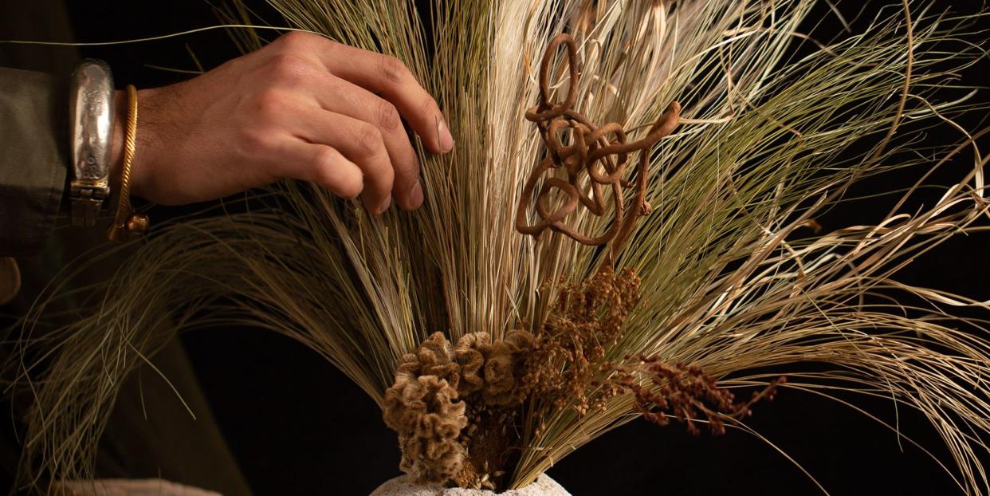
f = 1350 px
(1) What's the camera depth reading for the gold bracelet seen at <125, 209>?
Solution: 577mm
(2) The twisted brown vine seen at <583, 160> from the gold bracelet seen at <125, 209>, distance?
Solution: 208mm
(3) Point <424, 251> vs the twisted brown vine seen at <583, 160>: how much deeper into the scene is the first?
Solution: 83mm
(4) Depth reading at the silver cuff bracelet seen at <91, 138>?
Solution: 558mm
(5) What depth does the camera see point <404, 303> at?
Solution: 568mm
